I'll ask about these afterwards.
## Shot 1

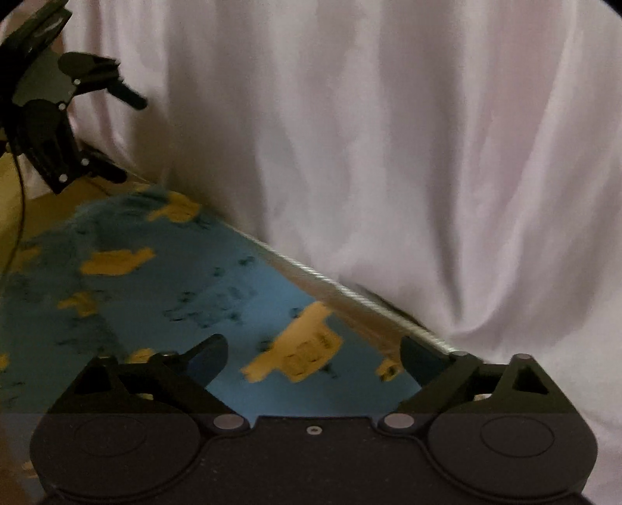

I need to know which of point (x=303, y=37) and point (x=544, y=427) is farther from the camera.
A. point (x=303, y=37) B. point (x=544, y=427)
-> A. point (x=303, y=37)
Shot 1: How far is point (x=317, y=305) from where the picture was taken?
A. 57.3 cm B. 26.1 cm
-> B. 26.1 cm
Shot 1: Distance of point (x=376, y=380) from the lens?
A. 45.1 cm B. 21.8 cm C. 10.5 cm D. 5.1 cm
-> B. 21.8 cm
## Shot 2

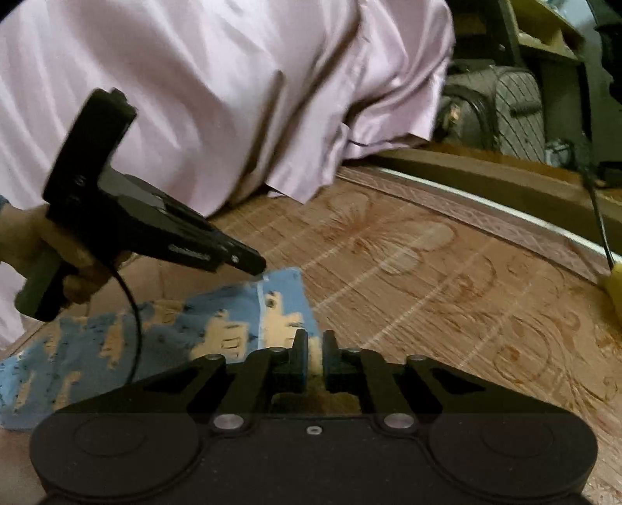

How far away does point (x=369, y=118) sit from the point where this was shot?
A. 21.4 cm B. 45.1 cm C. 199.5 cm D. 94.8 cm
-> B. 45.1 cm
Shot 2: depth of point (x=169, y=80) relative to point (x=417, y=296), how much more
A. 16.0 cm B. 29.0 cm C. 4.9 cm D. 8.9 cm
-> D. 8.9 cm
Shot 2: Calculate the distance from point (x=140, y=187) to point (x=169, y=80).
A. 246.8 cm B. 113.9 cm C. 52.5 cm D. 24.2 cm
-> D. 24.2 cm
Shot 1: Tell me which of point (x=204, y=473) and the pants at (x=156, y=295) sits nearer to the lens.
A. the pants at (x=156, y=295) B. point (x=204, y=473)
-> B. point (x=204, y=473)
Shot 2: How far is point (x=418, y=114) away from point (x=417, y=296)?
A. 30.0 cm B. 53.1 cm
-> A. 30.0 cm
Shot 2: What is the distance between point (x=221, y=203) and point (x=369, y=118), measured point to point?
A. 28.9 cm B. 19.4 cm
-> A. 28.9 cm
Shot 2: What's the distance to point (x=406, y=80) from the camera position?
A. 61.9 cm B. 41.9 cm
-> B. 41.9 cm
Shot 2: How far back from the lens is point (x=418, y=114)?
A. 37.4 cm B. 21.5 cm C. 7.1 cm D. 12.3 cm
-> A. 37.4 cm
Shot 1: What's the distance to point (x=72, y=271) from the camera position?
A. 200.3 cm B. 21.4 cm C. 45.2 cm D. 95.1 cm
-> B. 21.4 cm
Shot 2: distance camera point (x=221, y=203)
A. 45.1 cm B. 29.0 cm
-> A. 45.1 cm
